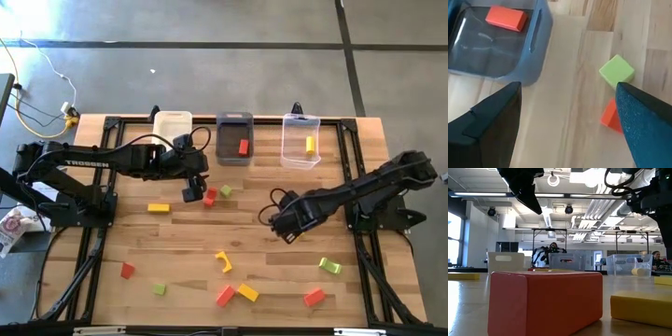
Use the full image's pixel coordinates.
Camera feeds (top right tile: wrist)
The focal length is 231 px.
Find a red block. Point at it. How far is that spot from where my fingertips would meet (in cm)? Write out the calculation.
Where the fingertips would meet: pixel (573, 94), depth ≈ 11.0 cm
Red block: pixel (507, 18), depth ≈ 36.0 cm
Ahead = object depth - fingertip depth = 36.0 - 11.0 = 25.0 cm
Right of the fingertips ≈ -7.9 cm
Down from the fingertips ≈ -7.5 cm
Total distance = sqrt(ahead^2 + right^2 + down^2) = sqrt(25.0^2 + (-7.9)^2 + (-7.5)^2) = 27.3 cm
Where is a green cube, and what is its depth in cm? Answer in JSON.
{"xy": [615, 69], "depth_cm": 26.9}
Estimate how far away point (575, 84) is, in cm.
30.7
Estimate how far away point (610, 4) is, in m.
0.33
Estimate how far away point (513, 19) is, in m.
0.35
